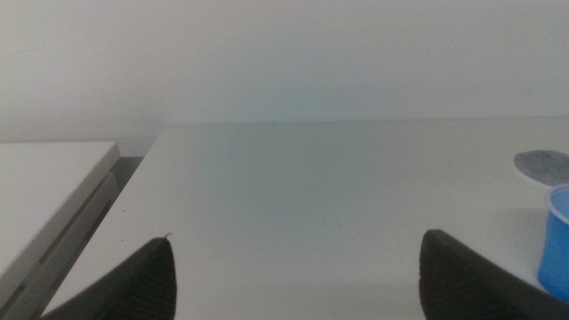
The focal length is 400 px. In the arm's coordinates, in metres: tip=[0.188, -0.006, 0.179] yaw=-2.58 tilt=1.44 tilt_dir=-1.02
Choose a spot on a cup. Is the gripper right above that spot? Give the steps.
Cup: at (554, 267)
Spot straight below the gripper: below the picture
Offset right in the picture: about 0.201 m
Offset up in the picture: about 0.136 m
Picture right, in the arm's axes = (cos(yaw), sin(yaw)) = (cos(-2.58), sin(-2.58)) = (-0.846, -0.533)
Picture up, in the arm's axes = (-sin(yaw), cos(yaw)) = (0.533, -0.846)
Move = offset right * picture right + offset up * picture up = 0.201 * (-0.846, -0.533) + 0.136 * (0.533, -0.846) = (-0.098, -0.222) m
Target = tip + move = (0.188, -0.006) + (-0.098, -0.222) = (0.090, -0.228) m
Distance to move = sqrt((-0.098)^2 + (-0.222)^2) = 0.243 m
Lined up (within 0.02 m)? 0.243 >= 0.02, so no
